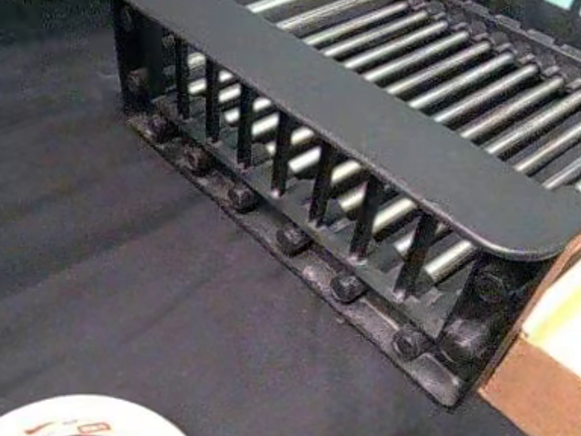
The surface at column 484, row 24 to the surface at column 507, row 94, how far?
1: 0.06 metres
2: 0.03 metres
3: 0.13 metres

1

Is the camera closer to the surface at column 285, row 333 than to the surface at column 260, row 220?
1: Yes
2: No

1

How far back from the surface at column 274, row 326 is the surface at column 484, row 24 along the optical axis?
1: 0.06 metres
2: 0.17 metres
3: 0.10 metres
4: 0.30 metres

2

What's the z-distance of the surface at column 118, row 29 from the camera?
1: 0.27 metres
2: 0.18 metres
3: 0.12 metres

1

